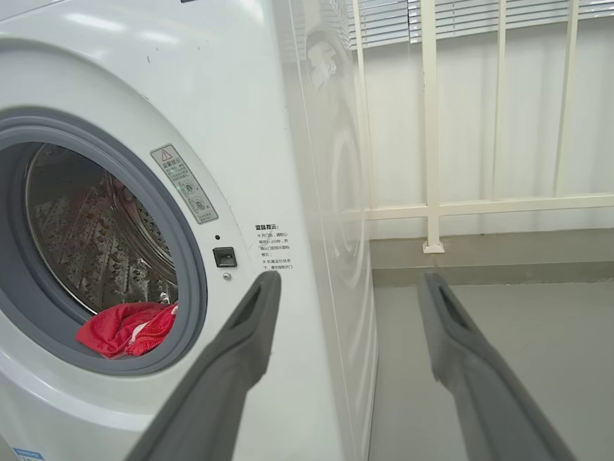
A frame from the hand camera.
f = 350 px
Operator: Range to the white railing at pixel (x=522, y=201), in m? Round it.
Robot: 1.05
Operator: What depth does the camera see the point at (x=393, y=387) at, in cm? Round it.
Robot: 72
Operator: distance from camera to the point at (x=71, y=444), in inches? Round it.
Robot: 22
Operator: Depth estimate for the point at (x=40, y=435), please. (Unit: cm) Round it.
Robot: 56
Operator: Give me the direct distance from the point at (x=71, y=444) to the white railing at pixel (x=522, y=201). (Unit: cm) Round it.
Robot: 124
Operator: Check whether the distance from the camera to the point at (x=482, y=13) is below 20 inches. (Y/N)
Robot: N
